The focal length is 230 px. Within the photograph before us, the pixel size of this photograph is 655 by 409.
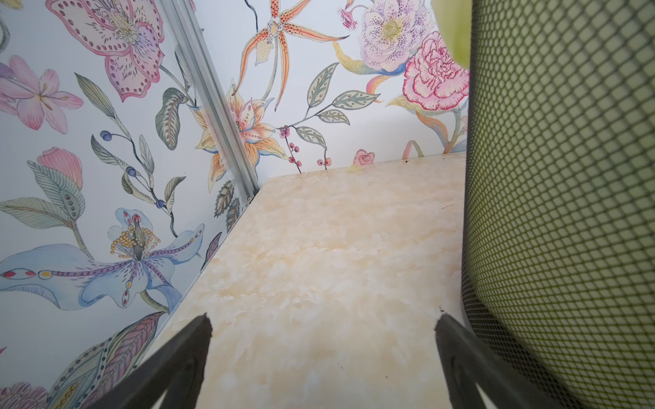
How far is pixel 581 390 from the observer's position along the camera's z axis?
0.126 metres

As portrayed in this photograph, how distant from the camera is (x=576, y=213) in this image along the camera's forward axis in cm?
9.6

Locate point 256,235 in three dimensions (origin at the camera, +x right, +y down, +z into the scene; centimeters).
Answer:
(-11.2, 5.5, 37.8)

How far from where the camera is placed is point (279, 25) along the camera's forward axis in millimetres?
402

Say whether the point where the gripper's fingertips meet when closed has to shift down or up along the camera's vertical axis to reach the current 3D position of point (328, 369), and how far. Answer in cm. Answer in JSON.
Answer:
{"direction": "down", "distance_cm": 8.5}

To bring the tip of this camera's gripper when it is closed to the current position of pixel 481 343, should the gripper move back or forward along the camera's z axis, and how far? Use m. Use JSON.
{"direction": "back", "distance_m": 0.019}

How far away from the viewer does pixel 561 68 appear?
0.082 meters

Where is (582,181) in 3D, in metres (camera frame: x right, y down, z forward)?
(0.101, -0.007, 0.090)

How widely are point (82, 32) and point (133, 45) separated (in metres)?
0.066

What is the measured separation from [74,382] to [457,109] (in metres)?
0.640

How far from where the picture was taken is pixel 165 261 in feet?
1.171

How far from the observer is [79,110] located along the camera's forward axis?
0.896ft

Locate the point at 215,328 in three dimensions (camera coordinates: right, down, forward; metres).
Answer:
(-0.119, 0.132, 0.252)

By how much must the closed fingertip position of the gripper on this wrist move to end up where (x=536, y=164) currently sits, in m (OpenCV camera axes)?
(0.097, -0.065, 0.009)

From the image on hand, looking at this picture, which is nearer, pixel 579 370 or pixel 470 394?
pixel 470 394

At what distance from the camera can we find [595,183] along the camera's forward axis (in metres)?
0.086

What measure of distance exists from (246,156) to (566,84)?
527 millimetres

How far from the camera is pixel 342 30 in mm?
392

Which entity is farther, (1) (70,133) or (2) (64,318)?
(1) (70,133)

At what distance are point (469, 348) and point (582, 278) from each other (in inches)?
2.97

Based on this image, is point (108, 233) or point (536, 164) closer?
point (536, 164)

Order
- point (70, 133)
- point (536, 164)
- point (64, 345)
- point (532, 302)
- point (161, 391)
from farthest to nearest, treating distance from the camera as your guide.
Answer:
point (70, 133), point (64, 345), point (532, 302), point (536, 164), point (161, 391)

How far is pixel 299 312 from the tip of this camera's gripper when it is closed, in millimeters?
166

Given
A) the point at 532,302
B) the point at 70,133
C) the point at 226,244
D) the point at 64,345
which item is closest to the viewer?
the point at 532,302

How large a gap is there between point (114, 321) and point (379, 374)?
0.319m

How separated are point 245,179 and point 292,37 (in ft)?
0.971

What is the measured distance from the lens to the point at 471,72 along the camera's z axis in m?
0.130
